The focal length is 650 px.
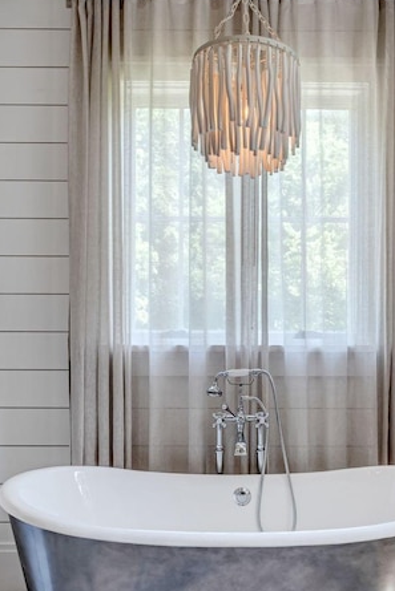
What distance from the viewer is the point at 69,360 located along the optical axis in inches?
106

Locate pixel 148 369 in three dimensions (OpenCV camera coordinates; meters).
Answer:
(-0.20, 0.31, 2.67)

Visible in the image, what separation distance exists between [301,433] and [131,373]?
2.41 feet

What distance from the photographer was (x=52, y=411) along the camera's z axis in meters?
2.79

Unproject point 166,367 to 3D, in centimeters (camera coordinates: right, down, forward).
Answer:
(-12, 30, 267)

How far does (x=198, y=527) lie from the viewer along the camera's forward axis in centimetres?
244

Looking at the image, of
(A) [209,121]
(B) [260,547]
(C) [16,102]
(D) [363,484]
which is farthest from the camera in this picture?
(C) [16,102]

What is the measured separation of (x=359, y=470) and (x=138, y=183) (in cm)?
144

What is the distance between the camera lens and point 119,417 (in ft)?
8.51

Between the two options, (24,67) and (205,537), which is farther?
(24,67)

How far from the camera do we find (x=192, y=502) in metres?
2.46

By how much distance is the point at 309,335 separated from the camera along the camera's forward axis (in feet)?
8.61

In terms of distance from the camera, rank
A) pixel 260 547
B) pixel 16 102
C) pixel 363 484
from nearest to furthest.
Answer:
pixel 260 547
pixel 363 484
pixel 16 102

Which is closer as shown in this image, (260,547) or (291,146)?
(260,547)

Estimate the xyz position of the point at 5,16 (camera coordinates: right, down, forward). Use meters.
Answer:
(-0.80, -1.16, 2.90)

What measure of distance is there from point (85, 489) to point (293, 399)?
89 centimetres

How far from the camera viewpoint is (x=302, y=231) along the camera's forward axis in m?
2.65

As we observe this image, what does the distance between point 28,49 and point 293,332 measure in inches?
64.3

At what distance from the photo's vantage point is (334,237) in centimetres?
265

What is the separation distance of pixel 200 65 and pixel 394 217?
3.41 feet

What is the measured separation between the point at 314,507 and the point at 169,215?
130 cm

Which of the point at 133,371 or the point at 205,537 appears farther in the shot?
the point at 133,371

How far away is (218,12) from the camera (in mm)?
2768
